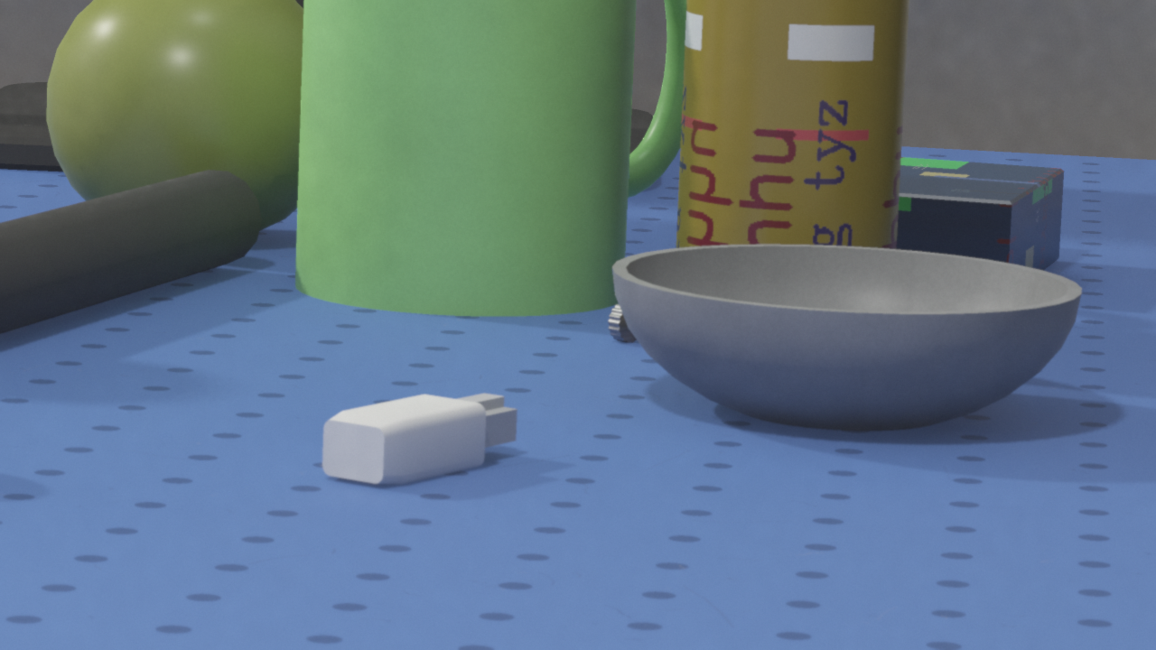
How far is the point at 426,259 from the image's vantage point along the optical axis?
108.9 cm

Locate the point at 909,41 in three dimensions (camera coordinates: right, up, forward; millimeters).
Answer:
(120, 102, 1600)

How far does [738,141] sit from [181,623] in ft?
1.088

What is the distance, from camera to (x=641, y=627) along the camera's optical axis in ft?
2.477

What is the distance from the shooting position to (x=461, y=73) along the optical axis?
1.081 meters

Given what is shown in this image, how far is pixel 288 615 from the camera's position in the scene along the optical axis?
75.3 centimetres

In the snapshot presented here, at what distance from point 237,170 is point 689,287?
0.203m

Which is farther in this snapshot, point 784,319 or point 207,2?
point 207,2

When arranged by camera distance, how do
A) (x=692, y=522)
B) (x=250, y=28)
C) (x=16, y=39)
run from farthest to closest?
(x=16, y=39), (x=250, y=28), (x=692, y=522)

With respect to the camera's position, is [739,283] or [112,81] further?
[112,81]

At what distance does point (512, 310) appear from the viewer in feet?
3.584

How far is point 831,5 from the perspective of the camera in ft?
3.401

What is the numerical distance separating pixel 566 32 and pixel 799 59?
0.244ft

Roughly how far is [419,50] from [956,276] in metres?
0.155

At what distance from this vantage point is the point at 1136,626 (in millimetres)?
772

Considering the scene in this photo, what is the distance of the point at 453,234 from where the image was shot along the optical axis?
1087mm

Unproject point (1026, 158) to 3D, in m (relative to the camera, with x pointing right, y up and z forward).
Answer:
(0.150, 0.056, 1.482)
